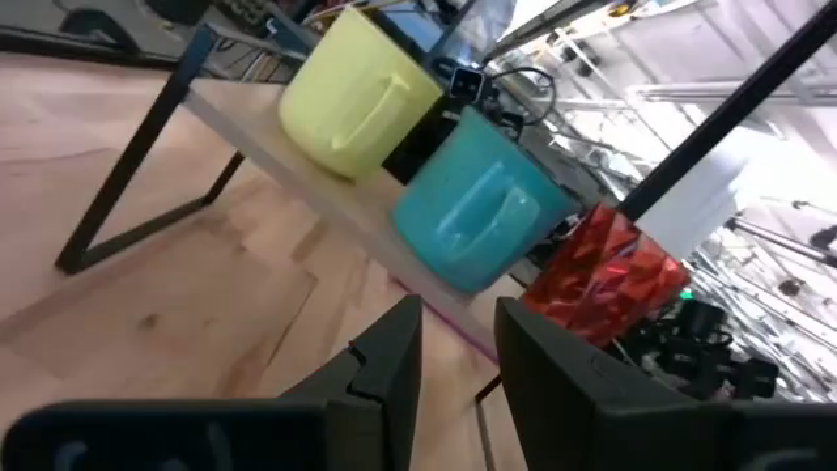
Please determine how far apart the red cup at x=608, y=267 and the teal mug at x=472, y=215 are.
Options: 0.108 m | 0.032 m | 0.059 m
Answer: 0.108 m
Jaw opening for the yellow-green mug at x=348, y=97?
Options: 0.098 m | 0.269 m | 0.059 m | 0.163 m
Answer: 0.098 m
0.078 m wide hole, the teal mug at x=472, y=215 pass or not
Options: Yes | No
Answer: No
